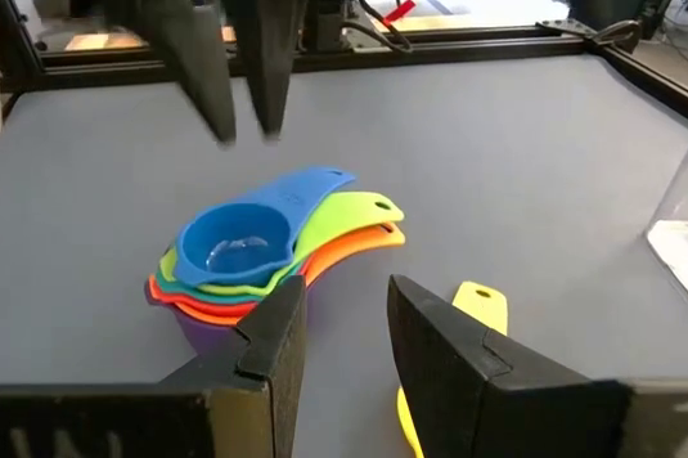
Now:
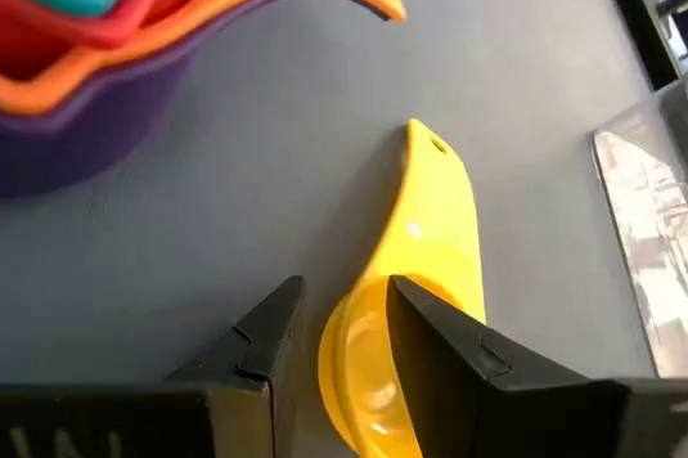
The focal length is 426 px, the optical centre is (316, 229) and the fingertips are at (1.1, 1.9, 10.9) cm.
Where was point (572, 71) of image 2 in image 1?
[620, 194]
